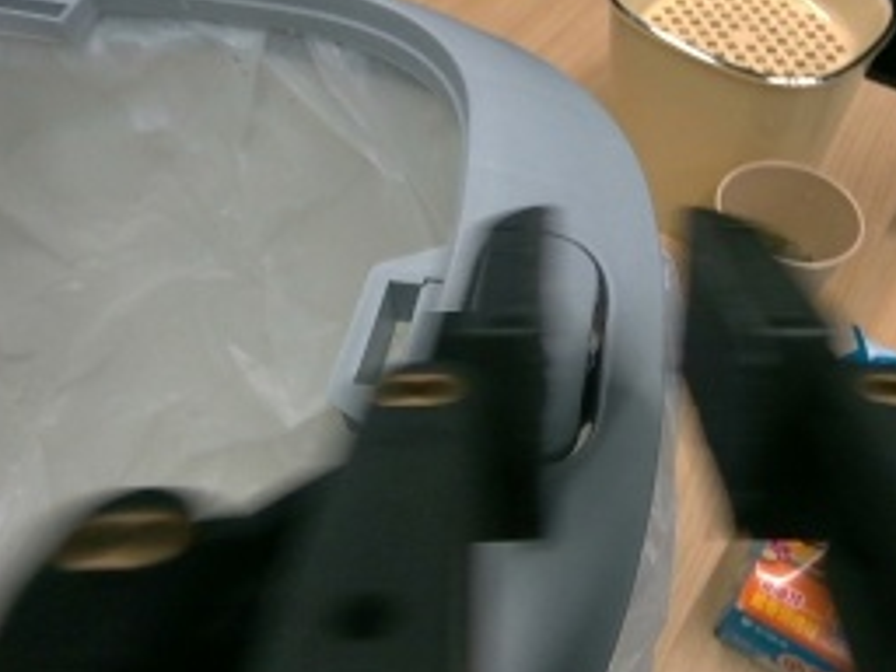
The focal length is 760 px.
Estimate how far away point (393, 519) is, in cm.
6.0
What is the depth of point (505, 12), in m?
0.62
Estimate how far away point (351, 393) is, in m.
0.10
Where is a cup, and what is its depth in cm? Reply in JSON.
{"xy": [782, 197], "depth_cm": 41.0}
